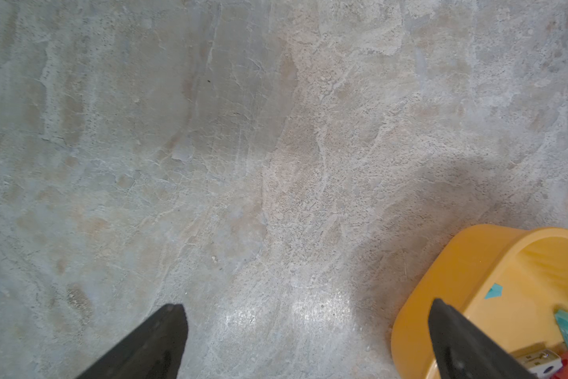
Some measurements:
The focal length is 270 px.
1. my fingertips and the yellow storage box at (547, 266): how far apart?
234 mm
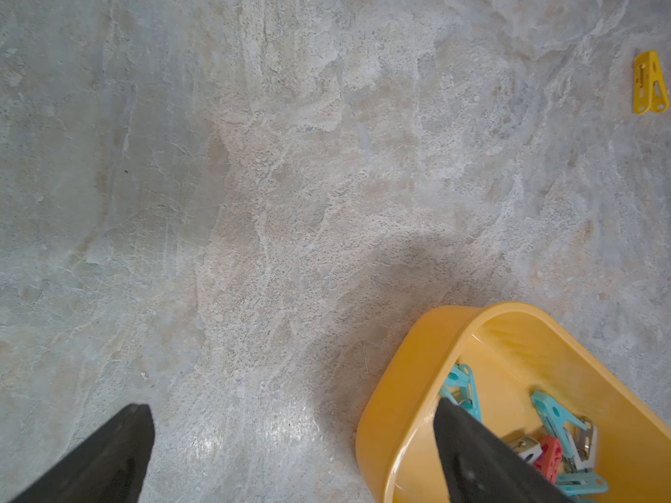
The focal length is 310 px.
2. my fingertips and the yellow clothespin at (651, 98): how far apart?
441 mm
